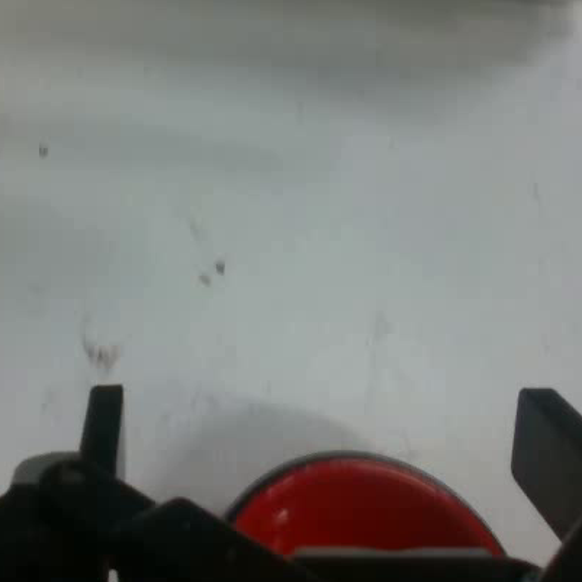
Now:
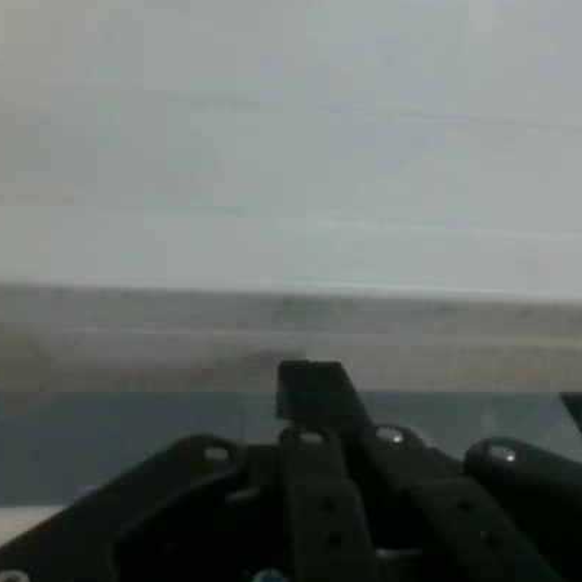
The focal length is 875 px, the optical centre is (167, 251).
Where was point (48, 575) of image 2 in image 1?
on the gripper
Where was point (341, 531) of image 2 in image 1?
on the gripper
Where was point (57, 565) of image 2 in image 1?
on the gripper
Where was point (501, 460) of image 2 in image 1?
out of view
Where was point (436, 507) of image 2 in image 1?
on the gripper
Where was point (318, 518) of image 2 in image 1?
on the gripper
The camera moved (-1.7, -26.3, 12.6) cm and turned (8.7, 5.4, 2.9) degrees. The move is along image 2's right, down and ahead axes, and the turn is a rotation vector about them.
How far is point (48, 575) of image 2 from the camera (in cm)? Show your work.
Match in image 1: it moves with the camera, so can't triangulate
Depth by eye ≈ 10.2 cm
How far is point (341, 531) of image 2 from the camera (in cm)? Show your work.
Match in image 1: it moves with the camera, so can't triangulate
Depth by eye ≈ 10.5 cm
